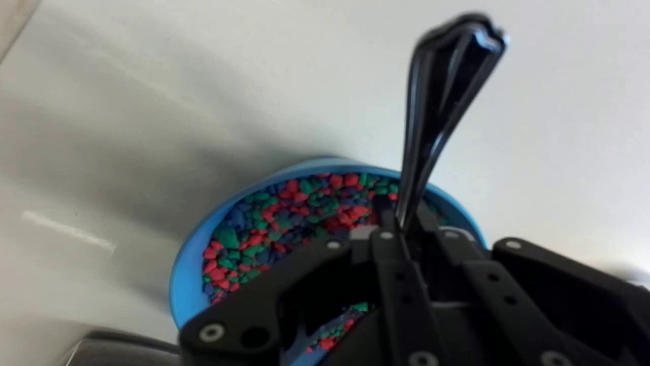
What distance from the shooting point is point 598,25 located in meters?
0.202

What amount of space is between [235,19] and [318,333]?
0.502ft

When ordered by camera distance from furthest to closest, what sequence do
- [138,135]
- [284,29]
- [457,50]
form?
[138,135] → [284,29] → [457,50]

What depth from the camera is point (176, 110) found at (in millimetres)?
207

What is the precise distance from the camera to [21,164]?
21.6 cm

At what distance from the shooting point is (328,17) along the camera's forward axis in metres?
0.189

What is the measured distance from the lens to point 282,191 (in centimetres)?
18.9

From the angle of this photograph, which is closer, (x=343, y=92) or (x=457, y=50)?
(x=457, y=50)

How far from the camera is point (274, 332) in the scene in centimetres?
8.7

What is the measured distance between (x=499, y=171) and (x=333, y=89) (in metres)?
0.125

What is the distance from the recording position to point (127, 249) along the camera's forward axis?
0.834 feet

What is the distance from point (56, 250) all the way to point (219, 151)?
0.137 meters

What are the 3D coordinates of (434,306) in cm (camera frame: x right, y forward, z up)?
(2.7, 9.3, -3.1)

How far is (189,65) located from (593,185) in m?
0.272

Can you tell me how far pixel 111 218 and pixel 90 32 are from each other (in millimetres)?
114

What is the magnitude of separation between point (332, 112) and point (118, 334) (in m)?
0.248

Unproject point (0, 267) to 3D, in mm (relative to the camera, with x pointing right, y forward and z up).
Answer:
(-222, 254, -56)

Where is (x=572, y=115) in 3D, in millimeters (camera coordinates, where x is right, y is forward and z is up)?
(150, 229, 42)

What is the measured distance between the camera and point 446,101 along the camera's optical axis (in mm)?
111

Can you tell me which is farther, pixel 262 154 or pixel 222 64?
pixel 262 154

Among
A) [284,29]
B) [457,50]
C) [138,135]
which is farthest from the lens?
[138,135]

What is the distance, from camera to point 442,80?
0.107m

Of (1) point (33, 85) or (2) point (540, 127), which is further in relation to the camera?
(2) point (540, 127)
